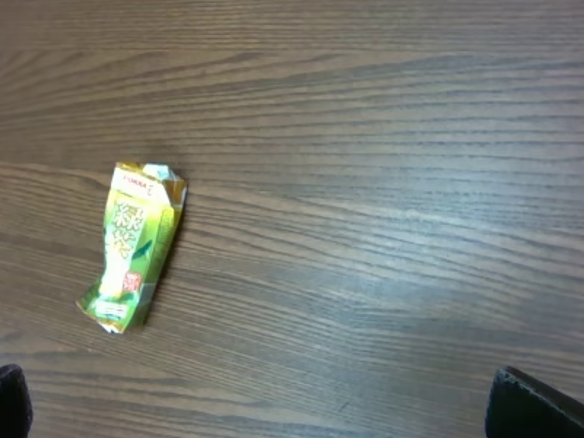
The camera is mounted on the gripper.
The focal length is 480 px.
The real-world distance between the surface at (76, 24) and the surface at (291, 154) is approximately 275 millimeters.
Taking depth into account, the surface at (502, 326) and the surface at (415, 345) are 59 millimeters apart.
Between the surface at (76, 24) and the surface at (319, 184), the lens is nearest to the surface at (319, 184).
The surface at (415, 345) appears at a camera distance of 345 millimeters.
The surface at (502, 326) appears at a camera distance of 332 millimeters.
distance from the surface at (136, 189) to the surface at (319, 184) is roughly 147 millimeters
